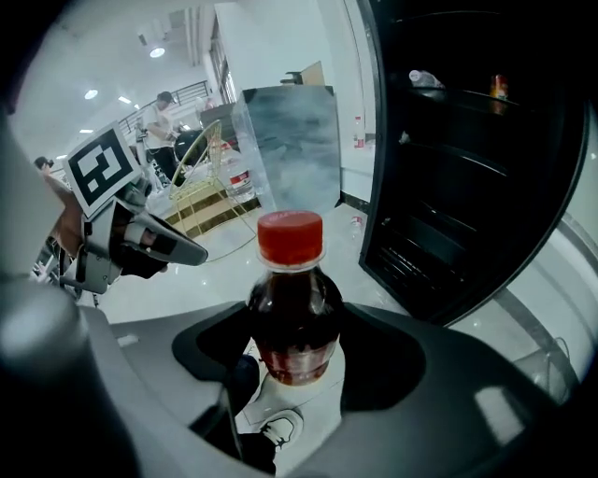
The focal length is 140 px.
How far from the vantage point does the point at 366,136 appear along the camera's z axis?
2.380 ft

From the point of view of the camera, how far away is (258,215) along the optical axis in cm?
111.3

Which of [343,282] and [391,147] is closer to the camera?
[391,147]

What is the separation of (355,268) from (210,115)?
2.117 meters

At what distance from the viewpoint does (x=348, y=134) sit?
716mm

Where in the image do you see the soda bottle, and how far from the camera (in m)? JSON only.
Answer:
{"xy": [291, 309], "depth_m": 0.068}

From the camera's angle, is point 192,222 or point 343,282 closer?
point 343,282

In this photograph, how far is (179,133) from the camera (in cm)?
130.1

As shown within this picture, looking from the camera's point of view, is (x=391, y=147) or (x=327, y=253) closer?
(x=391, y=147)

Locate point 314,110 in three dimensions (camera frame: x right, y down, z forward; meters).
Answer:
(0.095, -0.618, 0.575)

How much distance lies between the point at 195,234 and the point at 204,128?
1299 mm

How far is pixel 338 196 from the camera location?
954 millimetres

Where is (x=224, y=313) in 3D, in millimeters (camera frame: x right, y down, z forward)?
(-38, 42, 65)

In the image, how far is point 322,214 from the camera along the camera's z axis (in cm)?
95.6

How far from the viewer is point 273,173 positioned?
0.659 meters

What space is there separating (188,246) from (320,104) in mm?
840

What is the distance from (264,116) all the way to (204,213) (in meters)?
1.010

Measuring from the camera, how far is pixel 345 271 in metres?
0.606
